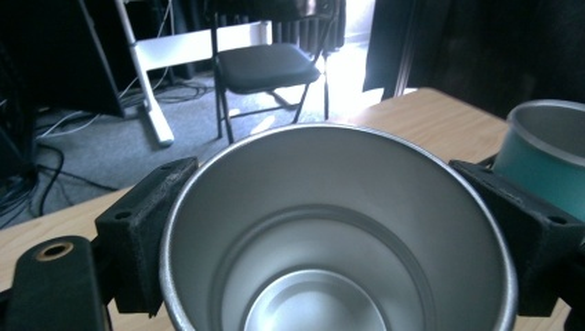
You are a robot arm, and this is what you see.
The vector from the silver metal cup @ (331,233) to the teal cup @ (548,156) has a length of 0.18 m.
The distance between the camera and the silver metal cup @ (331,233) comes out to 0.10 m.
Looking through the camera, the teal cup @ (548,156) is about 0.19 m away.
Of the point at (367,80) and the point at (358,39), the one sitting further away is the point at (358,39).
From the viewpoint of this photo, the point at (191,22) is 1.85 m away.
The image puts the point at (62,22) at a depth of 1.20 m.
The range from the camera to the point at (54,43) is 1.27 m.
